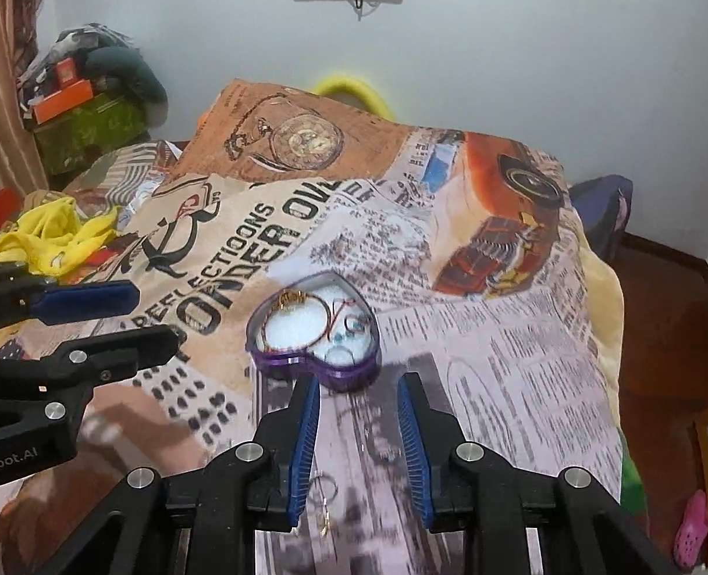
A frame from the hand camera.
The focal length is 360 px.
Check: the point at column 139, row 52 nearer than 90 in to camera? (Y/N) Y.
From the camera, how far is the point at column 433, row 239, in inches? Depth: 16 in.
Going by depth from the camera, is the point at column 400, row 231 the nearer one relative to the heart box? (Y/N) N.
